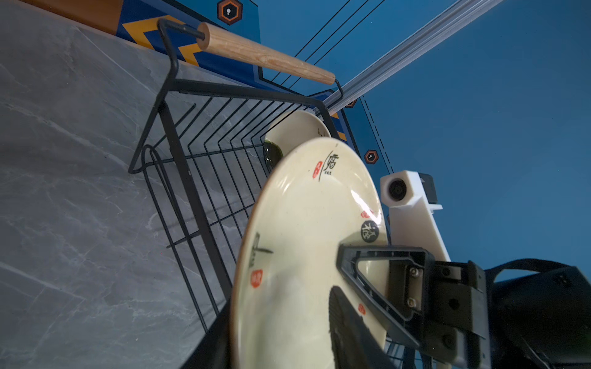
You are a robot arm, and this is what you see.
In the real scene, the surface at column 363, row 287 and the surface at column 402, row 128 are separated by 587 mm, point to point.
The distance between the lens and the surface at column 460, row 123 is 527 mm.
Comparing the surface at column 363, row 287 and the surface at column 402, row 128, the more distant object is the surface at column 402, row 128.
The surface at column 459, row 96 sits 527 mm from the camera.
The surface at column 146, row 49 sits 344 mm from the camera.
